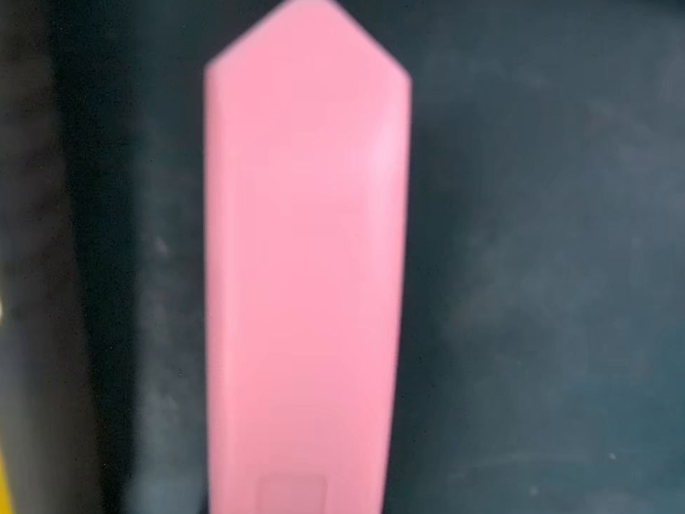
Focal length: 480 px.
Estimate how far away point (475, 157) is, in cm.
6.5
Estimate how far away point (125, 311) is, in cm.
7.6
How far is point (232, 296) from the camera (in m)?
0.063
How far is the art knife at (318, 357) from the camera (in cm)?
6.8
